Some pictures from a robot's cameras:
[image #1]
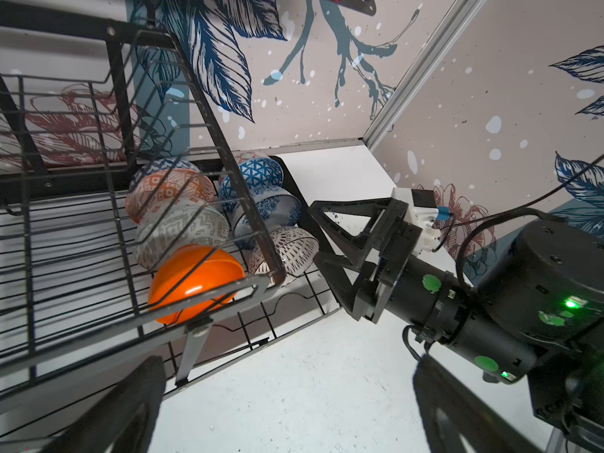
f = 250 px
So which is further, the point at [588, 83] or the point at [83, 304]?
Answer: The point at [588, 83], it's more distant.
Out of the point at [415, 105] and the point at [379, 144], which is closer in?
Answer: The point at [415, 105] is nearer the lens.
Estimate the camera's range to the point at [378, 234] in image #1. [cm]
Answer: That's 21.6 centimetres.
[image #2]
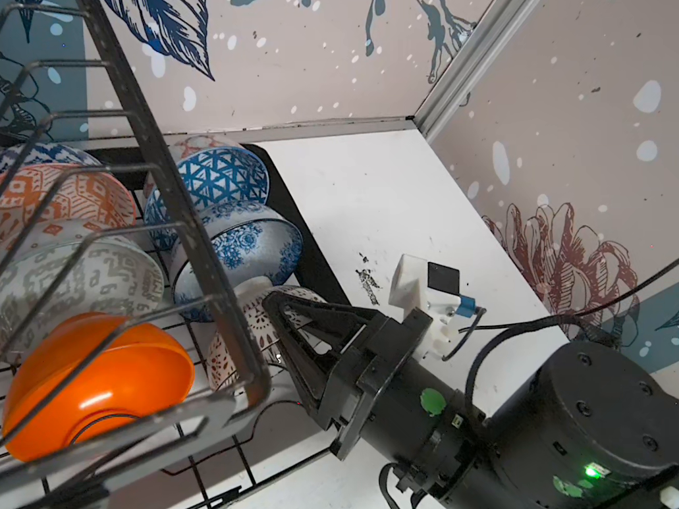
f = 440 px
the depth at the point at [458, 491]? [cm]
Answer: Looks like 23.8 centimetres.
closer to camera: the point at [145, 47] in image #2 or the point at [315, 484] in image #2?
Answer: That's the point at [315, 484] in image #2.
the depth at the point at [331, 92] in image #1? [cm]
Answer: 61.3 centimetres from the camera.
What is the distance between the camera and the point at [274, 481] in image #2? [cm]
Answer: The depth is 34.7 centimetres.
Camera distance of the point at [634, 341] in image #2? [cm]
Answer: Roughly 67.0 centimetres from the viewpoint.
